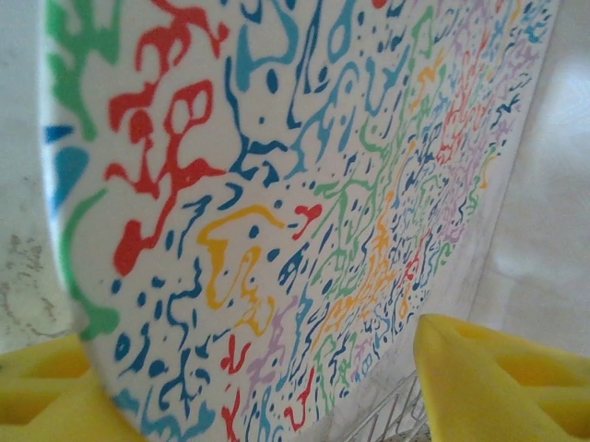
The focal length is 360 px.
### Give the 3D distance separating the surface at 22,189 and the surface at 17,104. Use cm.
Roughly 1.6 centimetres.

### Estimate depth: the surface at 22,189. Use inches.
Estimated at 2.8 inches.

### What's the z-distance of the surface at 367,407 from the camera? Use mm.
The depth is 340 millimetres.

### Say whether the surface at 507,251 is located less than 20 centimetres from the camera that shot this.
no

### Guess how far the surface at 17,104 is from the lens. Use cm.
Somewhere near 6.5 centimetres.

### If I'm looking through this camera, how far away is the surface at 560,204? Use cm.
Depth: 32.7 centimetres.

